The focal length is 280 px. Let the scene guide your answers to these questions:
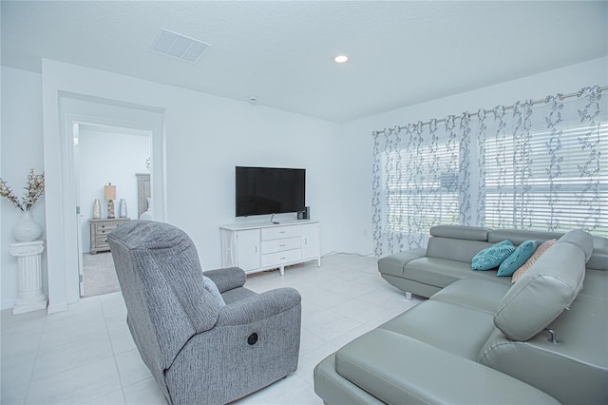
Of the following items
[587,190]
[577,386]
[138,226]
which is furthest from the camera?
[587,190]

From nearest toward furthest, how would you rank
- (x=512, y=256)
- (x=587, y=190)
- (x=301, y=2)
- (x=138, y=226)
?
(x=138, y=226), (x=301, y=2), (x=512, y=256), (x=587, y=190)

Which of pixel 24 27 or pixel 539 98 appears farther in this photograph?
pixel 539 98

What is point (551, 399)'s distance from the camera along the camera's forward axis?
93 centimetres

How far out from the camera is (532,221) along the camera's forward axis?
10.9 ft

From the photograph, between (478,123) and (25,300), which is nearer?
(25,300)

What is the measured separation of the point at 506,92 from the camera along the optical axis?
3518 millimetres

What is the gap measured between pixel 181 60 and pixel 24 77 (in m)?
1.82

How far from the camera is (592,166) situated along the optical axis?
2953mm

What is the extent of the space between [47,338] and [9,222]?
1.53m

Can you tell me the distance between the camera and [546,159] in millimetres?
3229

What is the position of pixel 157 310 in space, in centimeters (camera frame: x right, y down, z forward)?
(-67, 49, 128)

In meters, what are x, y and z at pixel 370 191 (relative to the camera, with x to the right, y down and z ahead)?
(1.21, -0.20, 5.05)

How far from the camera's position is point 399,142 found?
4.58 m

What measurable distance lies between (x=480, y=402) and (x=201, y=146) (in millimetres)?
3746

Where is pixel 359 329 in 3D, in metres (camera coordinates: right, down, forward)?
(0.49, 1.11, 2.46)

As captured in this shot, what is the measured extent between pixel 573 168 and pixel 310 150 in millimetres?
3514

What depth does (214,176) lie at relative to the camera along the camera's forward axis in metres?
3.91

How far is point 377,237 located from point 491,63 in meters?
2.92

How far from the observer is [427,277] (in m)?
2.88

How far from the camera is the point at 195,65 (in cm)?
293

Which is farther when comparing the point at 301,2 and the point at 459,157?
the point at 459,157

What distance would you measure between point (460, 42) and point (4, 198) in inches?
191
